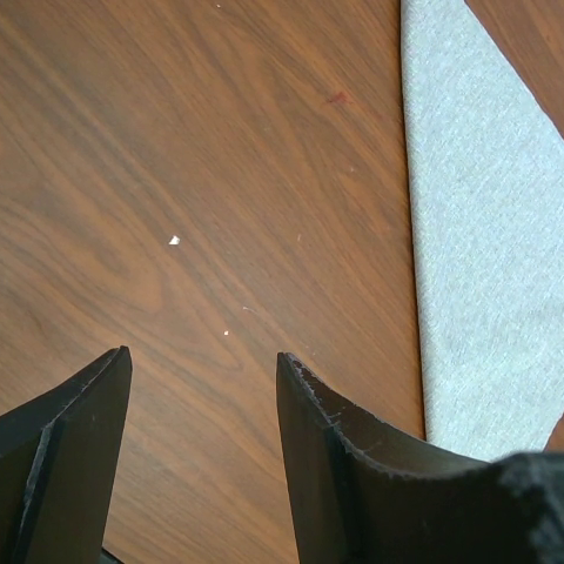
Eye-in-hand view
**Determine if the cloth at (503, 196) is positioned left of the end effector. Reply YES or NO.**
NO

